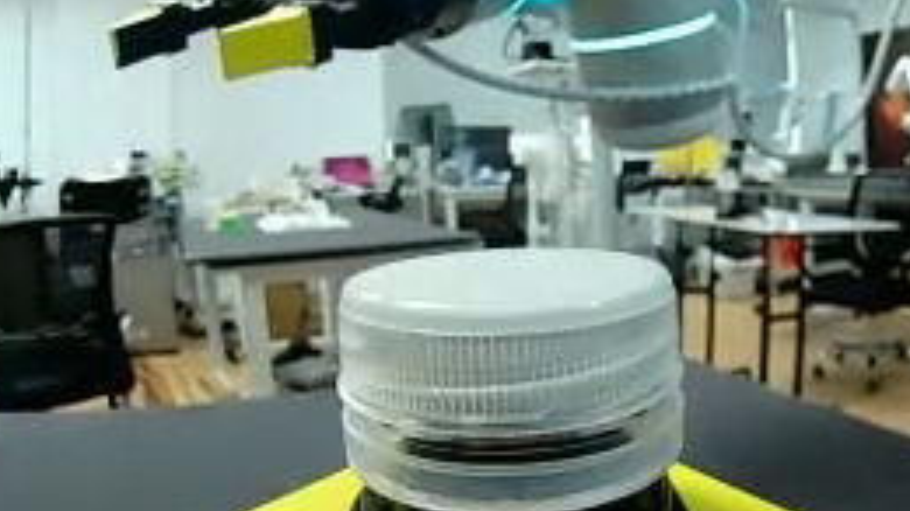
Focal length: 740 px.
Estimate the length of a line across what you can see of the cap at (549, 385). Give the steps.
Physical size ≈ 4.5 cm
Edges: (337, 385), (680, 385)
Size in pixels = 680 - 337 = 343 px
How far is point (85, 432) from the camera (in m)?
0.50
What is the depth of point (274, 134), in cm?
361.5
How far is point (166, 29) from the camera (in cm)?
34.9
